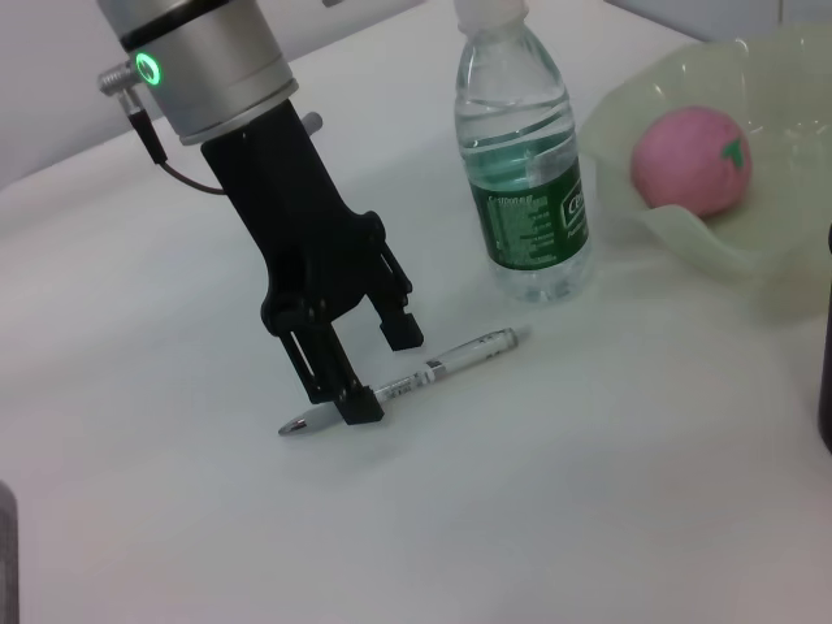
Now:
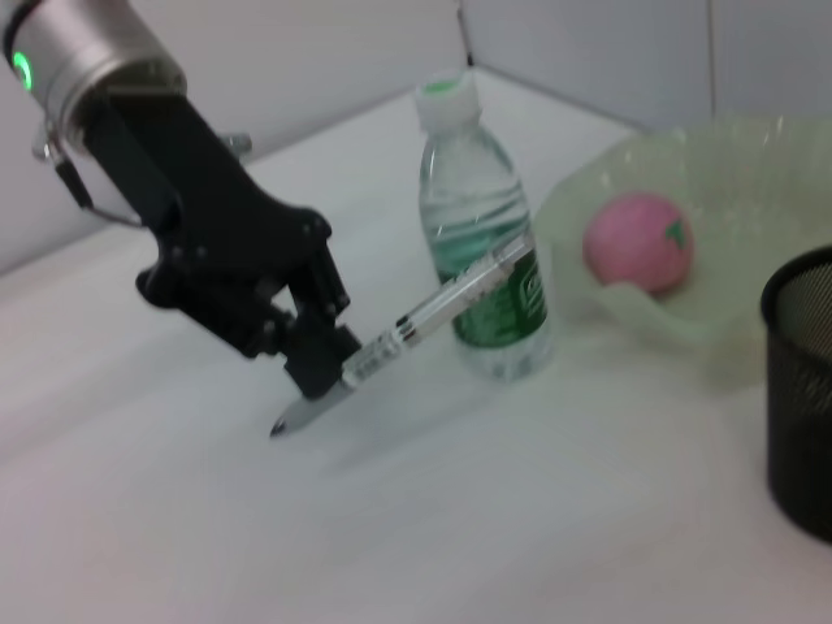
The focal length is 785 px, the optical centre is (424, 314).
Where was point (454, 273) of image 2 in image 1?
[489, 190]
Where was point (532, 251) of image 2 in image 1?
[575, 168]
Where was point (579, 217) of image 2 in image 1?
[627, 132]
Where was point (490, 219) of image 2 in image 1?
[532, 132]
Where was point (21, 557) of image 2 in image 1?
[45, 466]
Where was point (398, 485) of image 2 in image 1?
[424, 410]
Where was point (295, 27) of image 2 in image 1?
out of view
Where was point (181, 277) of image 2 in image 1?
moved
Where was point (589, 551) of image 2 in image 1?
[621, 487]
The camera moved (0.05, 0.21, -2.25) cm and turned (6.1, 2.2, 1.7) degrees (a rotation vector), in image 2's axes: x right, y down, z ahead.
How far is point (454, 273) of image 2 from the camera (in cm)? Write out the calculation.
Match in image 1: (489, 190)
Lens distortion: small
Without the rotation = (489, 190) rotated by (-6.1, -2.2, -1.7) degrees = (456, 273)
Disparity in x = 456 - 454 = 2 px, too small to triangulate
Depth ≈ 44.1 cm
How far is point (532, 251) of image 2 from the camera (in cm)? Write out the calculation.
Match in image 1: (575, 168)
Lens distortion: small
Without the rotation = (575, 168) rotated by (-6.1, -2.2, -1.7) degrees = (539, 250)
Disparity in x = 539 - 532 = 7 px, too small to triangulate
Depth ≈ 44.2 cm
